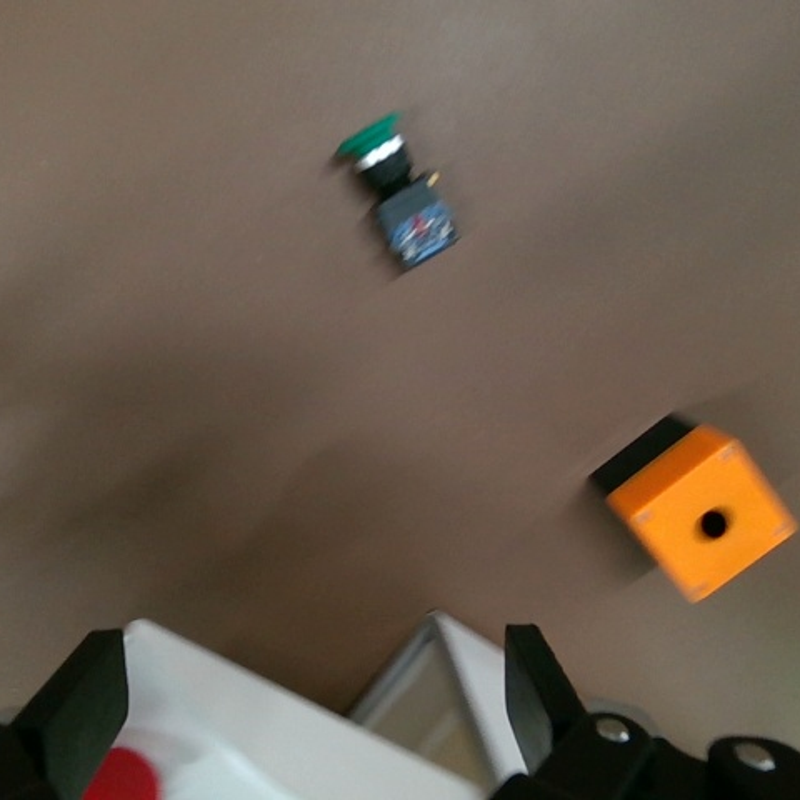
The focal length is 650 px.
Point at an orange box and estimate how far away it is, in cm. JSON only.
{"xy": [697, 509], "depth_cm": 37.5}
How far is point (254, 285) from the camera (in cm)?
38.5
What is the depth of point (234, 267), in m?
0.381
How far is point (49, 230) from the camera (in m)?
0.368
